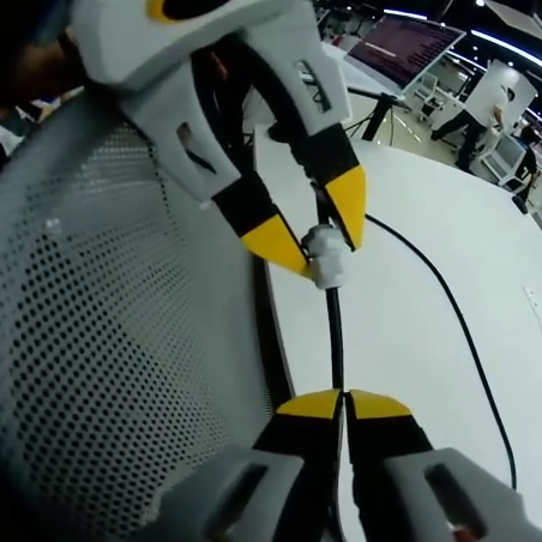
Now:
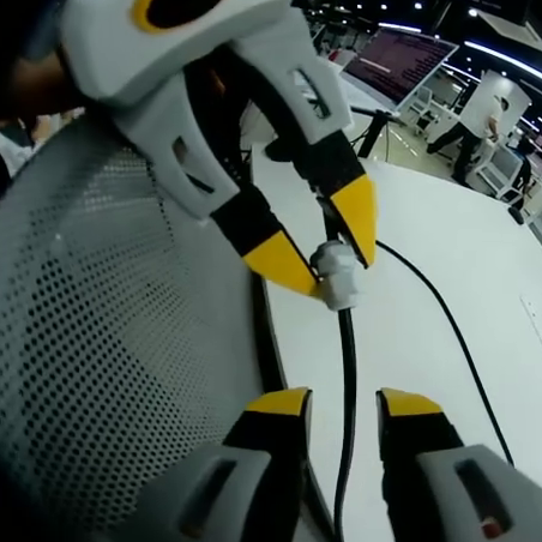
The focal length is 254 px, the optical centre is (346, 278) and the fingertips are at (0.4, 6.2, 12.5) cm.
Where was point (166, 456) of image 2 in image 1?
[168, 444]
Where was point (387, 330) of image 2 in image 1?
[387, 311]
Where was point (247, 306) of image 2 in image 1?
[248, 288]
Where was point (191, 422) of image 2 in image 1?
[193, 409]
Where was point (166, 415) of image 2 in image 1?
[167, 402]
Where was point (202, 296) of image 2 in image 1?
[203, 279]
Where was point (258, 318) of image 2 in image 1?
[259, 300]
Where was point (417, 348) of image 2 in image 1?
[417, 329]
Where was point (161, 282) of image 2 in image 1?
[162, 265]
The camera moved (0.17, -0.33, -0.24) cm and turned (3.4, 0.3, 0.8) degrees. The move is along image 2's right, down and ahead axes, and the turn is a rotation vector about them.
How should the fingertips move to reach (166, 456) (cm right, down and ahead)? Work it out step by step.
Same point in image 1: (168, 444)
Lens distortion: too large to triangulate
Estimated depth ~ 14.2 cm
Right of the camera ~ -16.5 cm
Down from the camera ~ 16.2 cm
From the fingertips = (right, down, depth) - fingertips = (-16.5, 16.2, 14.2) - (0.4, 6.2, 12.5) = (-16.9, 10.0, 1.7) cm
Is that point where the fingertips would close? no
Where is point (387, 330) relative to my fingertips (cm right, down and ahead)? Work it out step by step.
Same point in image 1: (387, 311)
Lens distortion: small
Without the rotation = (387, 311) rotated by (-3.4, -0.3, -0.8) degrees = (387, 326)
Disparity in y = 326 - 330 = -4 px, too small to triangulate
Estimated depth ~ 32.3 cm
Right of the camera ~ 5.4 cm
Down from the camera ~ 6.7 cm
From the fingertips = (right, down, depth) - fingertips = (5.4, 6.7, 32.3) - (0.4, 6.2, 12.5) = (5.0, 0.5, 19.8) cm
Is that point where the fingertips would close? no
